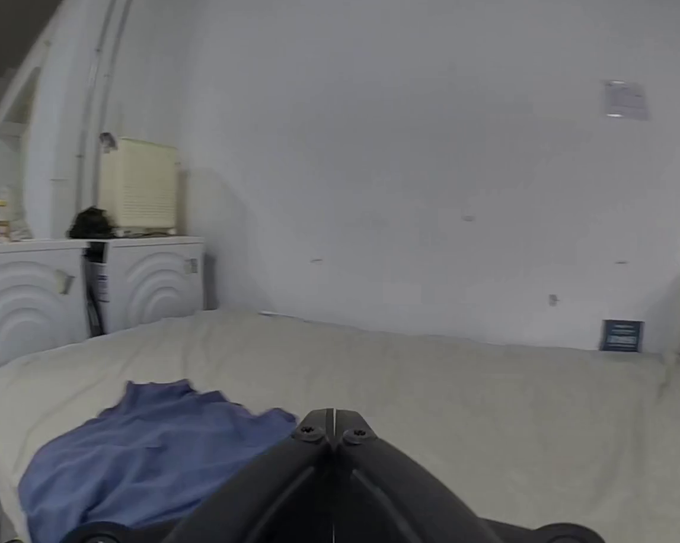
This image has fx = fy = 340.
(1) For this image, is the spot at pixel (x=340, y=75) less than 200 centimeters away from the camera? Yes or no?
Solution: yes
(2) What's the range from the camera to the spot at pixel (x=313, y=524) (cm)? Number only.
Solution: 7.7
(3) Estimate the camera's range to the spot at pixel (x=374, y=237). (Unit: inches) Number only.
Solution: 53.8
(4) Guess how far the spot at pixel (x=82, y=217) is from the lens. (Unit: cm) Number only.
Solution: 127.5
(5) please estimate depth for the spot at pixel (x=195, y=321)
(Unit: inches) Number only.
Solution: 49.6
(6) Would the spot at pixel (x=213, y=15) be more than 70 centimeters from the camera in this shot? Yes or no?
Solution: yes
